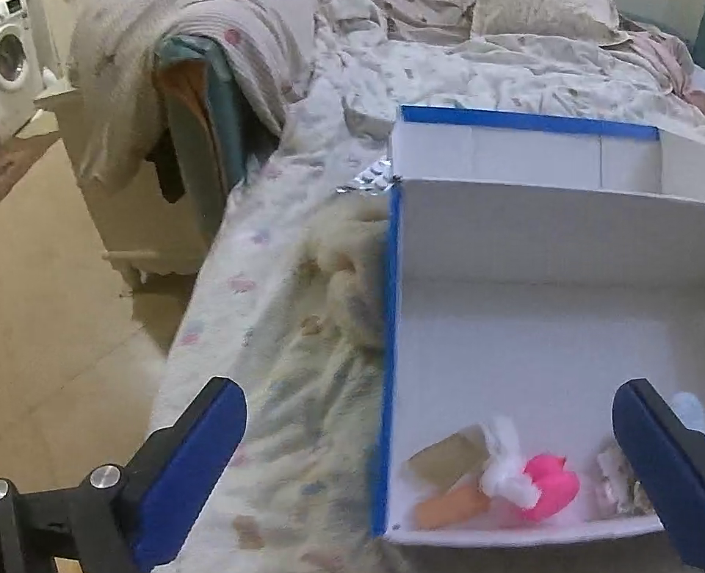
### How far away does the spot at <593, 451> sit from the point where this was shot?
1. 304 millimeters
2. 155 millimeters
1.

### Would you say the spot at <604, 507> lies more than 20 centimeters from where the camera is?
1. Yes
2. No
1.

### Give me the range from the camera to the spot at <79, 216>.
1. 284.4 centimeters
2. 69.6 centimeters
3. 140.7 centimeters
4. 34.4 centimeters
3.

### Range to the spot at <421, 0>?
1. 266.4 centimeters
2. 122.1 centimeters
2.

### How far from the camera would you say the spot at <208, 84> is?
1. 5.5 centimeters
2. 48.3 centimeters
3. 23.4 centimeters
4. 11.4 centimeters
2.

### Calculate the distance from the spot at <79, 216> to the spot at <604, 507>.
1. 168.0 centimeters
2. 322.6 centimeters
1.

